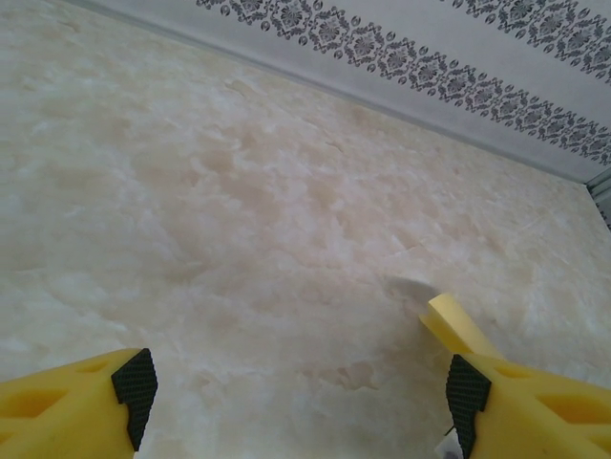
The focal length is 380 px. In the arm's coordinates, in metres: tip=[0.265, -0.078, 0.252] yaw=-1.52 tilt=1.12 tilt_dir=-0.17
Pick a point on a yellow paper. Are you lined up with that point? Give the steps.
Yellow paper: at (456, 323)
Where the gripper would land if lowered straight down: (170, 452)
Offset right in the image ≈ 0.246 m
Offset up in the image ≈ 0.117 m
Image right, in the arm's axes = (cos(yaw), sin(yaw)) = (cos(-1.52), sin(-1.52)) = (0.051, -0.999)
Image up, in the arm's axes = (-sin(yaw), cos(yaw)) = (0.999, 0.051)
Move = offset right × image right + offset up × image up = 0.246 × (0.051, -0.999) + 0.117 × (0.999, 0.051) = (0.129, -0.240) m
Target = tip + move = (0.265, -0.078) + (0.129, -0.240) = (0.394, -0.318) m
Length of the move = √(0.129² + (-0.240)²) = 0.272 m
Lined up (within 0.02 m)? 0.272 ≥ 0.02, so no
